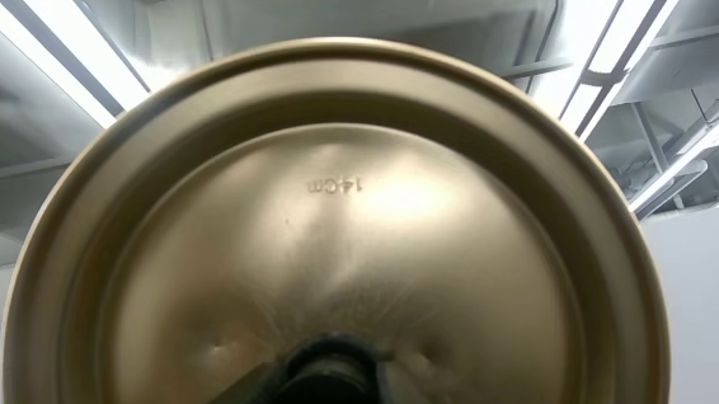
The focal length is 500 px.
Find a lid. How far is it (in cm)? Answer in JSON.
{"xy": [370, 189], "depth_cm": 15.7}
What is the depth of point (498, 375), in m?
0.15
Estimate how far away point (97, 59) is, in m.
1.56
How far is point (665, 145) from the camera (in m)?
4.26
